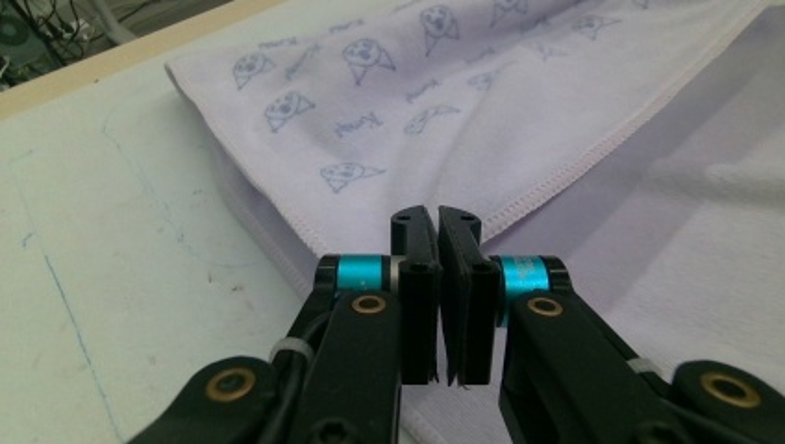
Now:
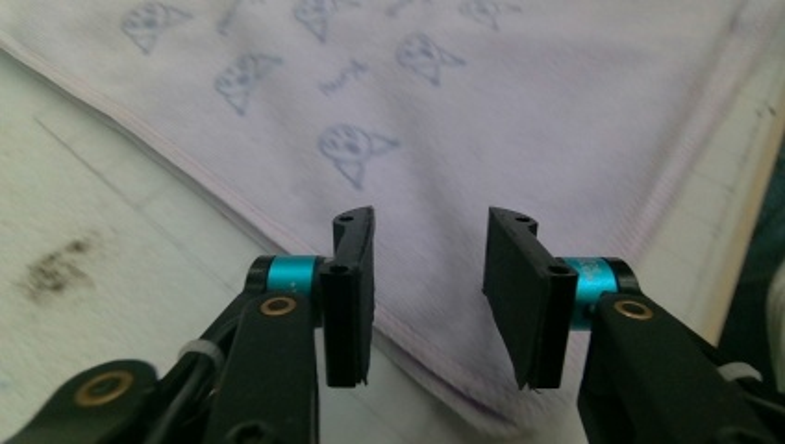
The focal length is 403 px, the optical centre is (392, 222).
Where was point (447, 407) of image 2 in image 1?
out of view
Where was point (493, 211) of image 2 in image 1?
on the gripper
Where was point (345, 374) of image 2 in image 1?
on the gripper
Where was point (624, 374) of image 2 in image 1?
on the gripper
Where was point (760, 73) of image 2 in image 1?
out of view
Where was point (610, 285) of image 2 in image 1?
on the gripper
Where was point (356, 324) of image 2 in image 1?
on the gripper
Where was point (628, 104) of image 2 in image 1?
out of view
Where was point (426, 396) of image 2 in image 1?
out of view
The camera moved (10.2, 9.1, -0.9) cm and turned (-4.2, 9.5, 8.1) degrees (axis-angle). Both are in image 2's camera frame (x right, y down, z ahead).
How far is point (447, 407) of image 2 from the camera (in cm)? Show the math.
Same point in image 1: out of view, so can't triangulate
Estimated depth ≈ 10.9 cm
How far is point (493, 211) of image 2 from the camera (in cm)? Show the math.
Same point in image 1: it moves with the camera, so can't triangulate
Estimated depth ≈ 9.9 cm
